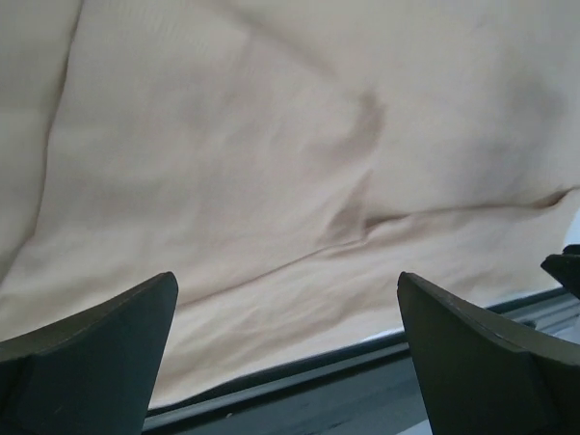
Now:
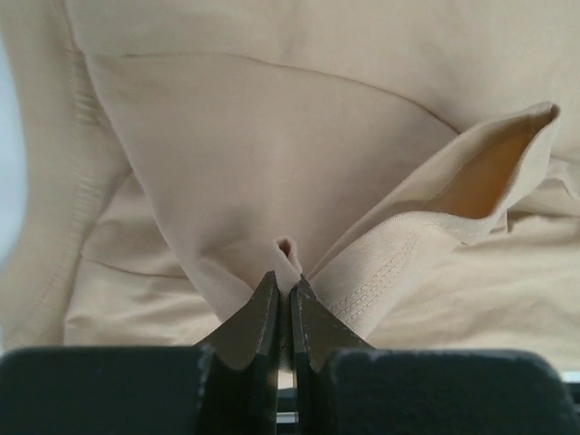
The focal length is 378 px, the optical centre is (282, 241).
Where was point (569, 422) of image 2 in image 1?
on the gripper
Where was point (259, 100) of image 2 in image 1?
[153, 157]
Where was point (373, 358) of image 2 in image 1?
on the gripper
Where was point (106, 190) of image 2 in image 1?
out of view
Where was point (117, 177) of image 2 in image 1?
[6, 247]
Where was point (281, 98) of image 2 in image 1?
[175, 152]
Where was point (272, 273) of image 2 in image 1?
moved
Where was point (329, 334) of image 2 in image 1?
on the gripper
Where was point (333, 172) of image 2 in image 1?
[228, 209]
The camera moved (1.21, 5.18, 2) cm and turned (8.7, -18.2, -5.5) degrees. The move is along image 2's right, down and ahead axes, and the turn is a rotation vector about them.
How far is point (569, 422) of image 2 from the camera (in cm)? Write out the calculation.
Match in image 1: it moves with the camera, so can't triangulate
Depth by eye ≈ 2.9 cm
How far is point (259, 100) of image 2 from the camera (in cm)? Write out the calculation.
Match in image 1: (153, 157)
Lens distortion: small
Corrected for the turn = (153, 157) rotated by (-8.7, 18.2, 5.5) degrees = (284, 213)
Parallax in y = 213 - 100 = 113 px
Pixels from centre = 213 - 241 = -28 px
Depth = (focal length * move down - pixels from centre * move ahead) / parallax = (378 * 5.18 - (-28) * 2) / 113 = (1958.04 - (-56)) / 113 = 2014.04 / 113 = 17.8 cm
